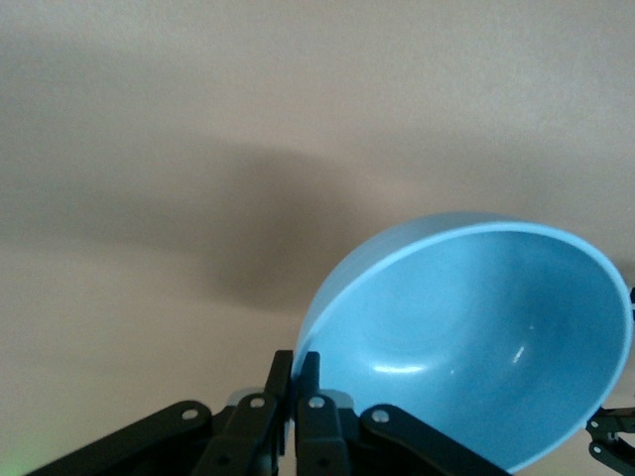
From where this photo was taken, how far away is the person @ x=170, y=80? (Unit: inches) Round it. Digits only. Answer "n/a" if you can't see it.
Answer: n/a
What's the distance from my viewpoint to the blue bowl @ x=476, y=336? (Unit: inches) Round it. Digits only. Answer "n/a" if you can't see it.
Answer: 7
